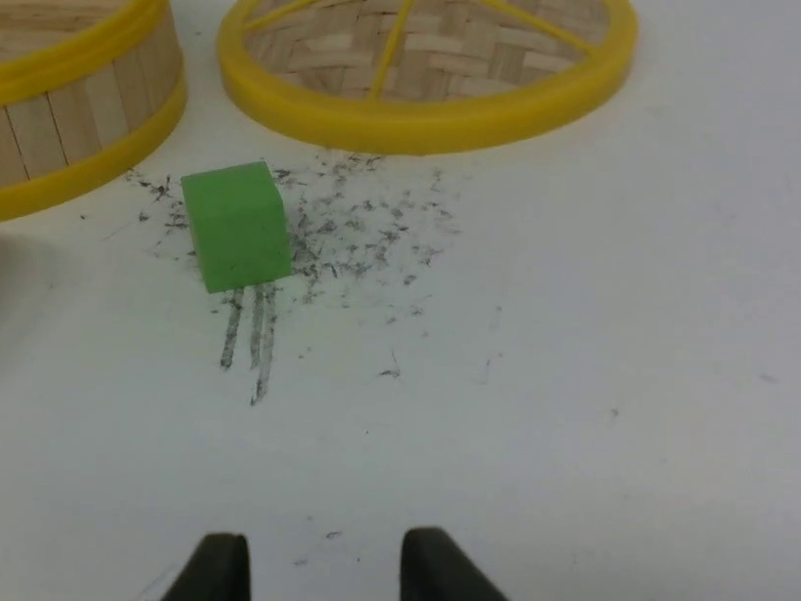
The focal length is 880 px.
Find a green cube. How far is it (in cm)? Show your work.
Pixel: (234, 206)
Opposite edges: (226, 168), (250, 284)
Apparent size = sqrt((250 - 226)**2 + (284 - 168)**2) = 118 px
True size ~ 4.7 cm
Depth = focal length * true size / apparent size = 880 * 4.7 / 118 = 35.1 cm
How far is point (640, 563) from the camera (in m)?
0.245
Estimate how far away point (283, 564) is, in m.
0.256
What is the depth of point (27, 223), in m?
0.399
